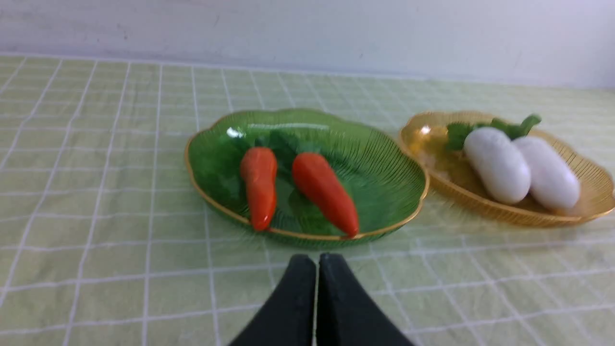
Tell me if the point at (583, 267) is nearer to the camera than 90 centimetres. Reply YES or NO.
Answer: YES.
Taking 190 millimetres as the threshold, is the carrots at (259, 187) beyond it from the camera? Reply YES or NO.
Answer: YES.
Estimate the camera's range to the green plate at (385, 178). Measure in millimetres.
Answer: About 492 millimetres.
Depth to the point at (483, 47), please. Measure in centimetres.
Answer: About 86.5 centimetres.
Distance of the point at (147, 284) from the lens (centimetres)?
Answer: About 33.2 centimetres.
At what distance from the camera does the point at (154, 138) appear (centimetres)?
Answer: About 51.4 centimetres.
